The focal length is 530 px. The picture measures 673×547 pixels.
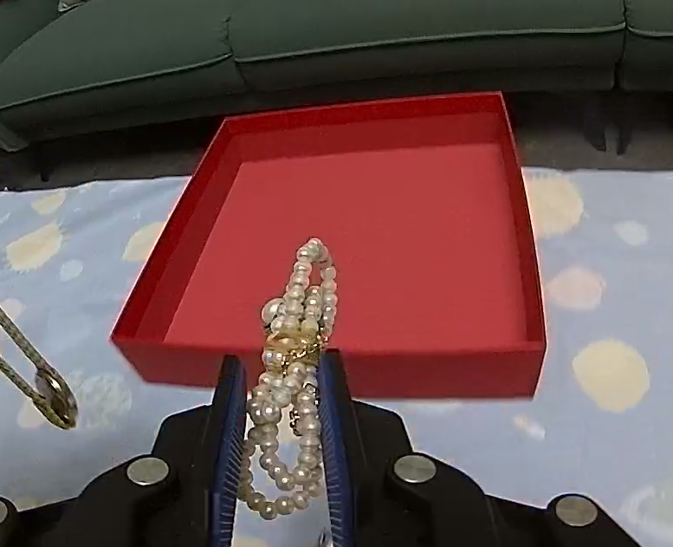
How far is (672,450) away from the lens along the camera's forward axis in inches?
8.93

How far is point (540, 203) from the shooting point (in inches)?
14.44

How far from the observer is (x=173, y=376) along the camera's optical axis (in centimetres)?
31.1

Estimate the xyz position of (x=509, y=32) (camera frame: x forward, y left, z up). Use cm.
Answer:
(76.2, -28.7, 37.7)

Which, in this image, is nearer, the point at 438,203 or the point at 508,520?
the point at 508,520

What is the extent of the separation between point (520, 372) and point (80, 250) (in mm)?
374

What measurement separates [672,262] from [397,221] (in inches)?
7.89

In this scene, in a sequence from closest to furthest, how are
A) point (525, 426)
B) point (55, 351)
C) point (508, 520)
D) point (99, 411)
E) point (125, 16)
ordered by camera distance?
1. point (508, 520)
2. point (525, 426)
3. point (99, 411)
4. point (55, 351)
5. point (125, 16)

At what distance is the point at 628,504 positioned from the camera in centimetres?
21.6

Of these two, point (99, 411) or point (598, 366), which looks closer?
point (598, 366)

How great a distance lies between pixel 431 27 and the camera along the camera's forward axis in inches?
31.04

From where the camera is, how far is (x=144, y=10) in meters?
0.986

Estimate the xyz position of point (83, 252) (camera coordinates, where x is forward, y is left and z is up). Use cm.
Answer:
(43.6, 22.4, 1.6)

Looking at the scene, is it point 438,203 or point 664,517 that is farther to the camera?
point 438,203

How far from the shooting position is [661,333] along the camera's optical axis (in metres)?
0.274

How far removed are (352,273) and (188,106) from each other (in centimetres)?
82.8

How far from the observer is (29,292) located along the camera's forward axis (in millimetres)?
413

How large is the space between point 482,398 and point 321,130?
0.870 feet

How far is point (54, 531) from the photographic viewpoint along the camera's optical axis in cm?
6.4

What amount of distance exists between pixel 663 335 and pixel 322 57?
29.35 inches

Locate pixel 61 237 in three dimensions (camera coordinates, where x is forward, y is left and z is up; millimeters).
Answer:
(454, 257, 30)

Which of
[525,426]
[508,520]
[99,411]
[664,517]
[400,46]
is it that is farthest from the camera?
[400,46]

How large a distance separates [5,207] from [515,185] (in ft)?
1.756
